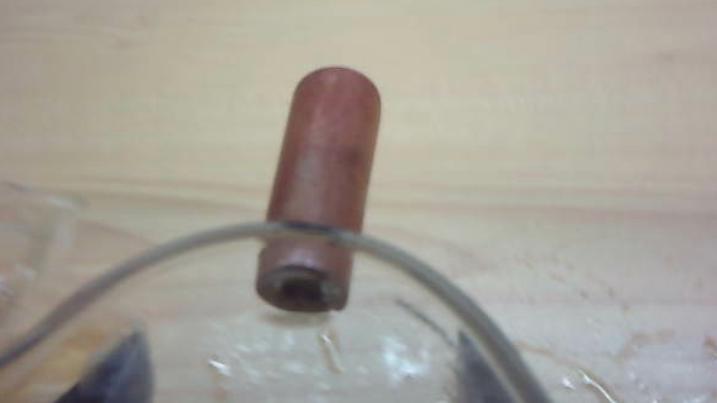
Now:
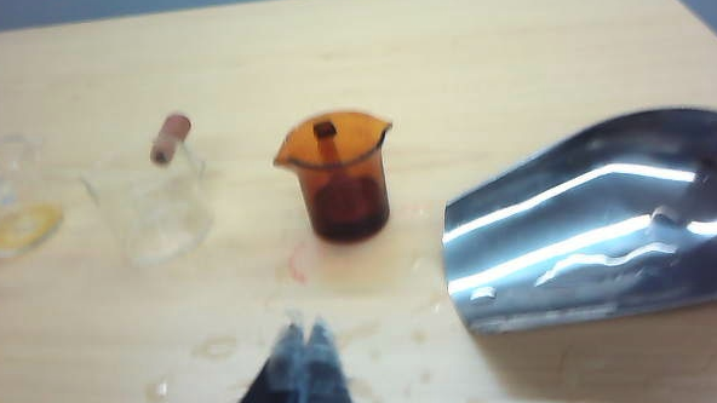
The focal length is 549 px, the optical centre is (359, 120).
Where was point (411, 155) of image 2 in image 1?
out of view
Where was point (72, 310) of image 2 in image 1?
out of view
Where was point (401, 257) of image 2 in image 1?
out of view
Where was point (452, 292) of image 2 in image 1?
out of view
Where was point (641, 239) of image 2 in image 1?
out of view
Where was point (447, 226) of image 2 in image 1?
out of view
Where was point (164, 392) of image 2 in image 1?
out of view
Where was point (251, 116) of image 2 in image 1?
[465, 115]
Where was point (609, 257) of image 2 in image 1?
out of view
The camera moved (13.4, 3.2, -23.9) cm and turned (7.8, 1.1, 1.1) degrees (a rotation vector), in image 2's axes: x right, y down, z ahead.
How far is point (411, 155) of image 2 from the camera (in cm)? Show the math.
Match in image 1: out of view, so can't triangulate
Depth by eye ≈ 39.0 cm
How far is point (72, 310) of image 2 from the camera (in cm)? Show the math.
Match in image 1: out of view, so can't triangulate
Depth by eye ≈ 31.5 cm
